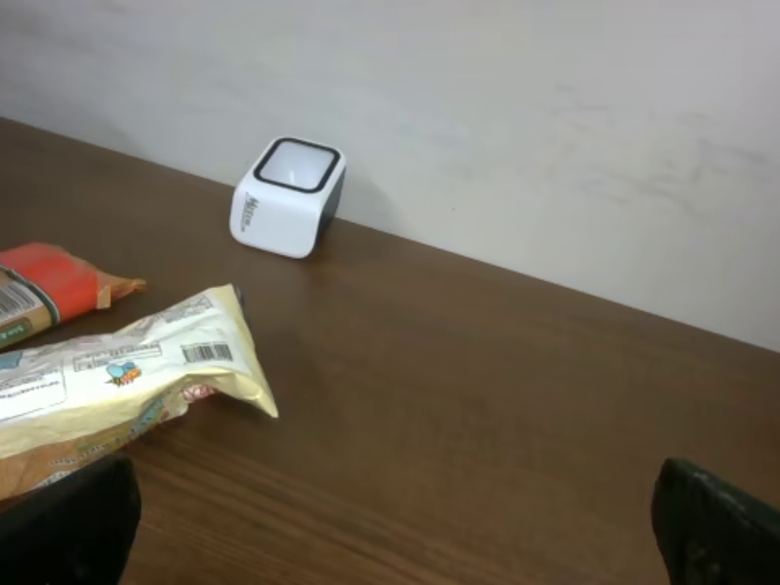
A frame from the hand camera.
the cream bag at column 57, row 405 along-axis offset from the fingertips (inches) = 5.3
